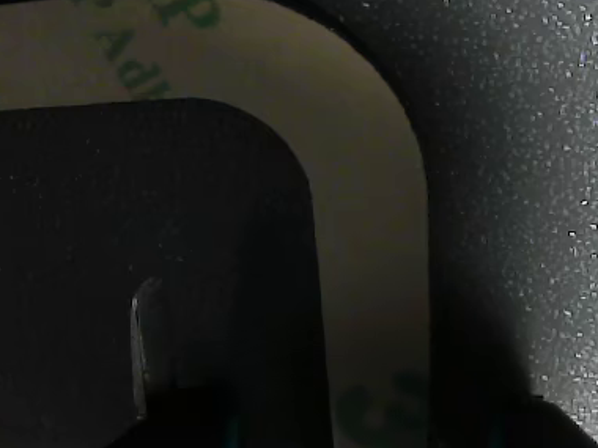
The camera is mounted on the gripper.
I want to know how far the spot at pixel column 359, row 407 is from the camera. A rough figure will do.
12cm
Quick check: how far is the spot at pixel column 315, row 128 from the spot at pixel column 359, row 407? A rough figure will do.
3cm
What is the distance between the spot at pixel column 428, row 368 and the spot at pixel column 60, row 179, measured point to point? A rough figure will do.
5cm
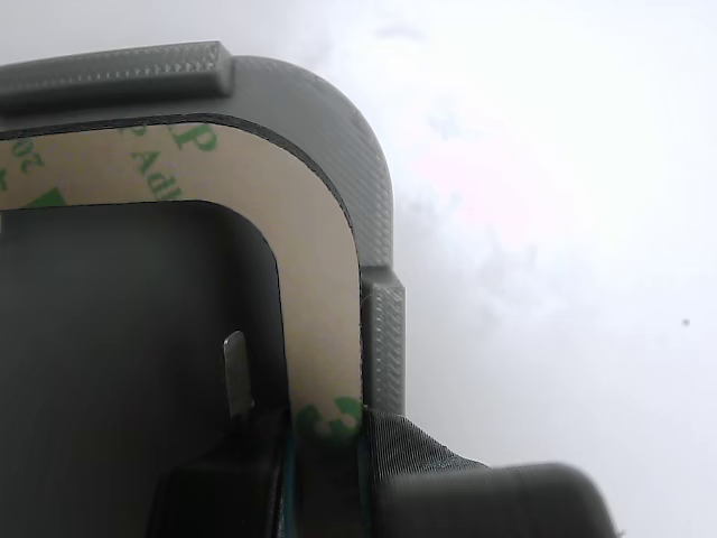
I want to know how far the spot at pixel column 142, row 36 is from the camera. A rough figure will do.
20cm
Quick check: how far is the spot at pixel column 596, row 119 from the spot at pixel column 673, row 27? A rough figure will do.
4cm
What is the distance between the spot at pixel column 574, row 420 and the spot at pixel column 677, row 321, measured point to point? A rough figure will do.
4cm
